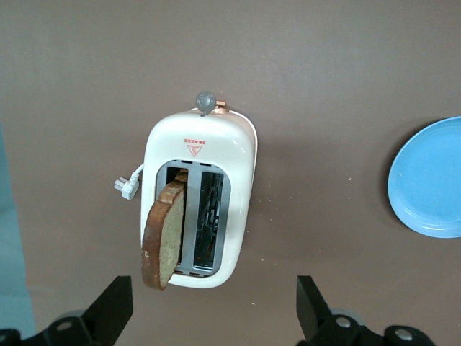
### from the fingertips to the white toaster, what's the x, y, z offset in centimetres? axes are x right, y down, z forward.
1.6, -9.6, 14.7

